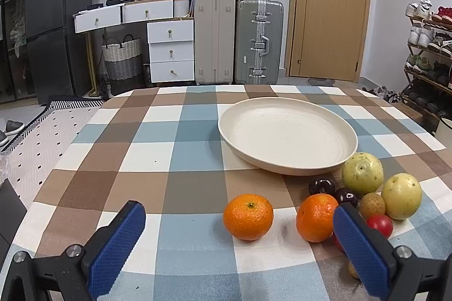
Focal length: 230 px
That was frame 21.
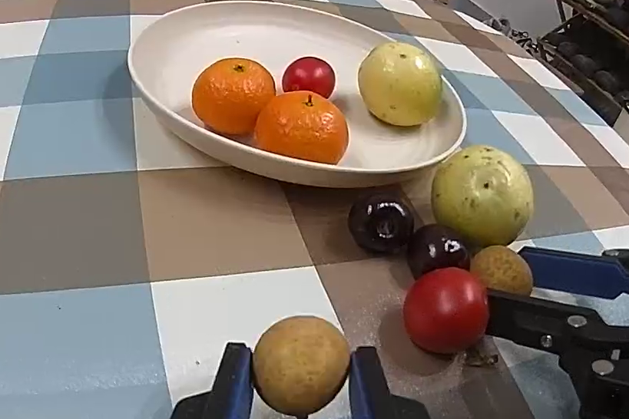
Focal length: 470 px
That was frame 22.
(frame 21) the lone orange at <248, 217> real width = 0.040 m
